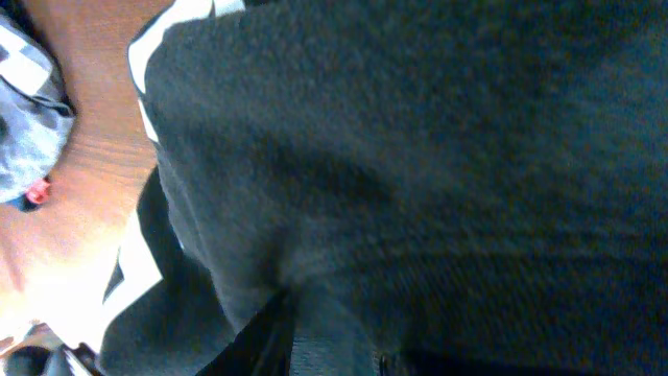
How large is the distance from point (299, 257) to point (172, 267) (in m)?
0.06

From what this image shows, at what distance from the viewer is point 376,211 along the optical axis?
0.08m

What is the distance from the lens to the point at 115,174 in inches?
10.91

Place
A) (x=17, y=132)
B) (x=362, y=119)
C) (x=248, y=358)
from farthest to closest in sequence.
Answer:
(x=17, y=132), (x=362, y=119), (x=248, y=358)

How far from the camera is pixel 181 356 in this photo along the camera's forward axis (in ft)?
0.37

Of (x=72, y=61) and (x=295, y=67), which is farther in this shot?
(x=72, y=61)

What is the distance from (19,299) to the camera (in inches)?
29.21

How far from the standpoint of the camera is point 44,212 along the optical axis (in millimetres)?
433

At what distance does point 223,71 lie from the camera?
9.8 centimetres

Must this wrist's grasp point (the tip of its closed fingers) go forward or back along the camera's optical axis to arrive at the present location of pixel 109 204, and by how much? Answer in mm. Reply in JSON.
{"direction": "forward", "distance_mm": 206}

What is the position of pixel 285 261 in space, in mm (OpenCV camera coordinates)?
(-13, 20, 93)

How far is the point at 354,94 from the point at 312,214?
3.2 centimetres

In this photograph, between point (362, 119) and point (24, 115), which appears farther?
point (24, 115)

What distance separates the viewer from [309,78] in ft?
0.29

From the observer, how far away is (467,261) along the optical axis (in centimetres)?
7.5

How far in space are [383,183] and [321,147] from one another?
0.02m

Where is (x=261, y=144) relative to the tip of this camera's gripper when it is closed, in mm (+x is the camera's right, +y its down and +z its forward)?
(-20, -47, 1)

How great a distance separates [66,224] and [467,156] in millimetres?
464

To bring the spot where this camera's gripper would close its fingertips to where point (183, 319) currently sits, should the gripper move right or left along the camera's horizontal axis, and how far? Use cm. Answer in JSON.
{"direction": "left", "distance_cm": 5.1}

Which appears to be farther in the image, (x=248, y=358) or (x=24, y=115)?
(x=24, y=115)

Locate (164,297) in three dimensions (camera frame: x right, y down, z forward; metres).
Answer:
(-0.059, 0.039, 0.119)

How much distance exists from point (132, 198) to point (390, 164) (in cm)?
25.6

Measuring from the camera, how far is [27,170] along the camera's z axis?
317 millimetres

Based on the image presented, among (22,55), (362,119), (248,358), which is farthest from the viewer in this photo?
(22,55)

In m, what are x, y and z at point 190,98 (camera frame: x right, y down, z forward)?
(-0.044, -0.027, 0.104)

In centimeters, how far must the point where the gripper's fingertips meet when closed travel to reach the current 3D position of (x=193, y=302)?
5.4

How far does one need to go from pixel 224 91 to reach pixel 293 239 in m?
0.05
